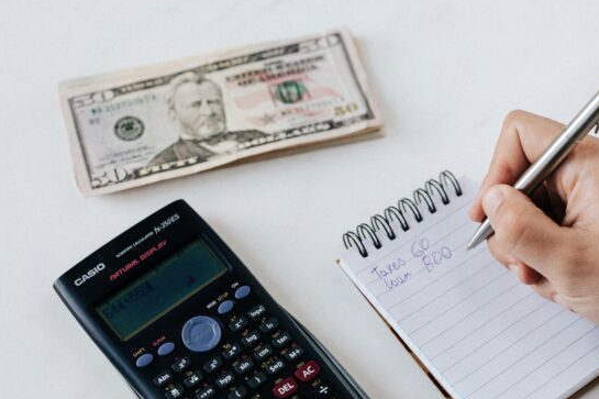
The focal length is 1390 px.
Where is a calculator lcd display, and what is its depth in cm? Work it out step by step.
Pixel: (161, 289)
Endpoints: (108, 324), (214, 254)
Apparent size = √((214 - 108)² + (324 - 254)²) = 127 px
Real size ≈ 6.1 cm
Depth = focal length × real size / apparent size = 1390 × 6.1 / 127 = 66.8 cm
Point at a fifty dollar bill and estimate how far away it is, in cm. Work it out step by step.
Pixel: (214, 111)
Endpoints: (69, 140), (366, 78)
Apparent size = √((366 - 69)² + (140 - 78)²) = 303 px
Real size ≈ 16.4 cm
Depth = focal length × real size / apparent size = 1390 × 16.4 / 303 = 75.2 cm
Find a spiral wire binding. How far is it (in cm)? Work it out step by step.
Pixel: (400, 211)
Endpoints: (346, 248), (456, 179)
Apparent size = √((456 - 346)² + (248 - 179)²) = 130 px
Real size ≈ 6.5 cm
Depth = focal length × real size / apparent size = 1390 × 6.5 / 130 = 69.5 cm
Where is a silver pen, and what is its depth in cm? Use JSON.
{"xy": [580, 128], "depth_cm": 62.7}
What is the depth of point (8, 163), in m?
0.74
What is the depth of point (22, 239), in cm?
71.3
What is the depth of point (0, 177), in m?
0.73
